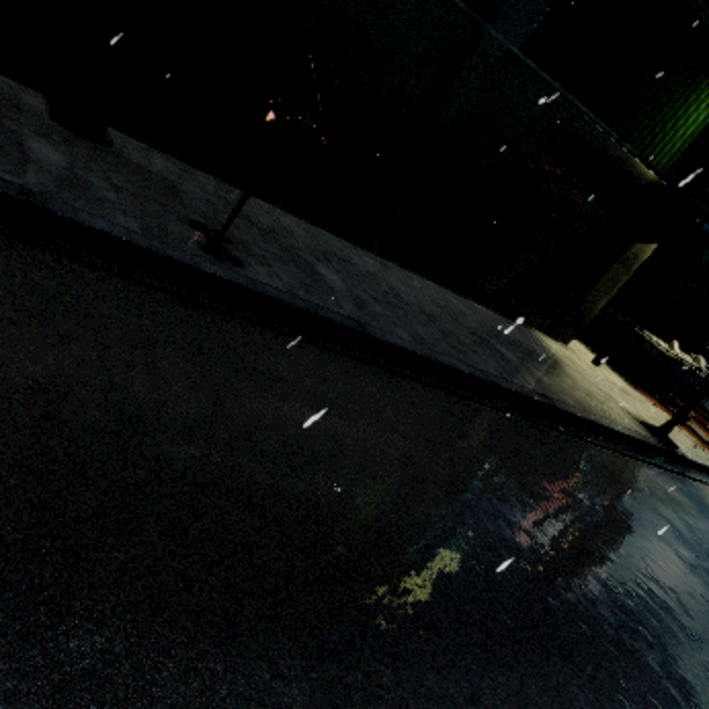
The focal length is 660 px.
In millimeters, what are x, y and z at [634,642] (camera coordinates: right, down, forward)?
(2805, 2884, 8005)

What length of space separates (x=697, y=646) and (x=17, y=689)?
818 centimetres

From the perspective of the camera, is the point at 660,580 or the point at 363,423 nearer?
the point at 363,423

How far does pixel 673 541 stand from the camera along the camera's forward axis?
38.8 feet

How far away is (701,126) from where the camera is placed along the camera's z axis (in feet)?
55.0

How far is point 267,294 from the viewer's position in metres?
8.46

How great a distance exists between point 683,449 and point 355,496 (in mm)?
13285

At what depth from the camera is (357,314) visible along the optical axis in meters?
10.2

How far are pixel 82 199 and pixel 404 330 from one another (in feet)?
18.8

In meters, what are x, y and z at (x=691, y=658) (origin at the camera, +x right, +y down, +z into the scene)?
(3.61, 3.23, 8.63)

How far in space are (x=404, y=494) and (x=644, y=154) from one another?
1296cm

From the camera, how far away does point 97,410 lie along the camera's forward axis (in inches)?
198

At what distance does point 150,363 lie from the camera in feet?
19.7

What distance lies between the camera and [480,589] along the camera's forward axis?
6772 millimetres

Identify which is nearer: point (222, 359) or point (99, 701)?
point (99, 701)

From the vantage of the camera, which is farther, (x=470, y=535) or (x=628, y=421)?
(x=628, y=421)

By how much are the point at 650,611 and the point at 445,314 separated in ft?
21.0

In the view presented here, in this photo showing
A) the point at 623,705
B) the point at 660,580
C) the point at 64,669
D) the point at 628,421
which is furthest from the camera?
the point at 628,421

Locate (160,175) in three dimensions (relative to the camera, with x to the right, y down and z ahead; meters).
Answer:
(-3.07, -2.84, 9.67)

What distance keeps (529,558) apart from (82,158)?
7291mm

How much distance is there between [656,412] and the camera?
19.6m

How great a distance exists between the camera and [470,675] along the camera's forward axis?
566 cm

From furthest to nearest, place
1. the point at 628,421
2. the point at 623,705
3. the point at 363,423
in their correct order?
the point at 628,421 > the point at 363,423 > the point at 623,705
